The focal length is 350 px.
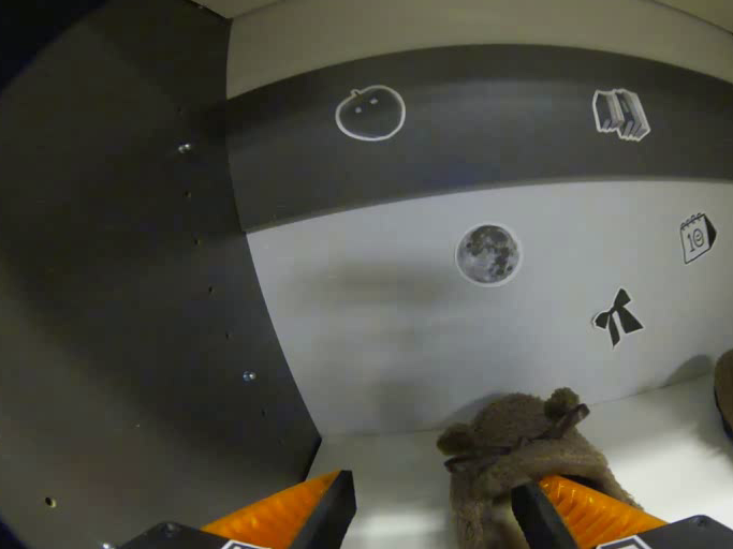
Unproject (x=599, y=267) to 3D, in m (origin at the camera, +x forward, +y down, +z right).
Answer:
(0.190, -0.010, 0.152)

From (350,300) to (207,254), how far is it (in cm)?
10.1

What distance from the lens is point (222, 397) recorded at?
0.18 metres

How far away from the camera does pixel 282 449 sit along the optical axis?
0.22 metres

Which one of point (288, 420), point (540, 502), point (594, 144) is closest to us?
point (540, 502)

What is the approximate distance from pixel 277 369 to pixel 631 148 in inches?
12.23

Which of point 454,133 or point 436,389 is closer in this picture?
point 454,133

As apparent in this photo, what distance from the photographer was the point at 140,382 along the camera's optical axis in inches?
4.81

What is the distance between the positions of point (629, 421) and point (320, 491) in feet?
0.81

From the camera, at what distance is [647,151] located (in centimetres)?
16.1

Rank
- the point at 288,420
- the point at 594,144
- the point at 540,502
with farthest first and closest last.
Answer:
1. the point at 288,420
2. the point at 594,144
3. the point at 540,502

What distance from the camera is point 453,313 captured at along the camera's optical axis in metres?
0.22

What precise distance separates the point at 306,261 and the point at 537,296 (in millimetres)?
156

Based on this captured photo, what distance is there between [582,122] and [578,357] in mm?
190

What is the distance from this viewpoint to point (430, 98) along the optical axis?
18.6 cm

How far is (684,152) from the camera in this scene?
15.2 cm

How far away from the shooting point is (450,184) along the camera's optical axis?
0.20 m

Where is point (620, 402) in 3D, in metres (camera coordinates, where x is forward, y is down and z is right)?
(0.212, 0.120, 0.213)

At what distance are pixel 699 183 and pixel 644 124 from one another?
0.07m

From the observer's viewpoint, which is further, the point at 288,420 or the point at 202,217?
the point at 288,420

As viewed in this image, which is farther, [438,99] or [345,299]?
[345,299]

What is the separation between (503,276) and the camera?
206 millimetres

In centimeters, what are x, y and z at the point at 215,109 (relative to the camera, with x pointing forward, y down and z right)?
(20.2, -13.4, -11.3)
